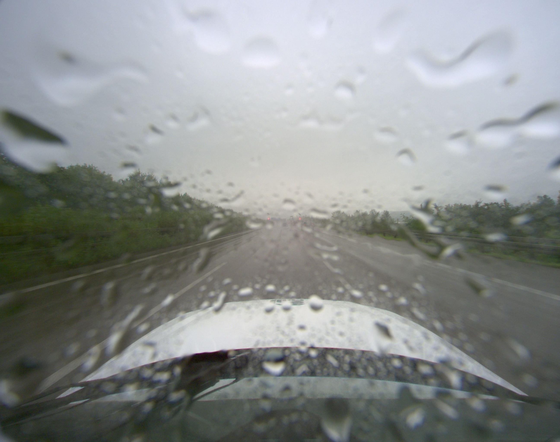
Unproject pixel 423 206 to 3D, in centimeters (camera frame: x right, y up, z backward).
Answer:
(1840, 178, -2771)

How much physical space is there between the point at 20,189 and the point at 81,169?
9270 millimetres

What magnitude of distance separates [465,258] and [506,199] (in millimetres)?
15068

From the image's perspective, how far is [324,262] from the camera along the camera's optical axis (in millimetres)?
7673

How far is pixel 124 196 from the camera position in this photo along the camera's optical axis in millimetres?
36732

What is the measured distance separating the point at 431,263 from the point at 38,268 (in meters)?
12.4

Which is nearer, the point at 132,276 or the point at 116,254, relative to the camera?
the point at 116,254

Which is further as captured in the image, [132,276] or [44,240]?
[132,276]

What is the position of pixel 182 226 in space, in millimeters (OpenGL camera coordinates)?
(-6935, -458, -14302)

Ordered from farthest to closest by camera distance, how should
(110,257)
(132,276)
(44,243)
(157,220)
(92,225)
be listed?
(157,220) > (132,276) > (110,257) > (92,225) > (44,243)

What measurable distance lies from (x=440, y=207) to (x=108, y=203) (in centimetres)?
4697

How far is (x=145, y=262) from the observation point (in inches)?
395

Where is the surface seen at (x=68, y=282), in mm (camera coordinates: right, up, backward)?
(-6771, -1954, -6596)

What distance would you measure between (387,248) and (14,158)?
140 ft

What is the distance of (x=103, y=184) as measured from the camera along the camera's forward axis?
110ft

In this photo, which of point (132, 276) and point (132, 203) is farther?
point (132, 203)

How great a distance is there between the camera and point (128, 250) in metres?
9.08

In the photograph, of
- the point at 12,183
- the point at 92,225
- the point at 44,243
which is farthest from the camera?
the point at 12,183

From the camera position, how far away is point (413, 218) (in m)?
21.9

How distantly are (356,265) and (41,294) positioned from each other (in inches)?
369

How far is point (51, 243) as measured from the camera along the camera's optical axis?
22.2ft

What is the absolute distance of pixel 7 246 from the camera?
5556mm

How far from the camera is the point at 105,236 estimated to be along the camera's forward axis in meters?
8.84
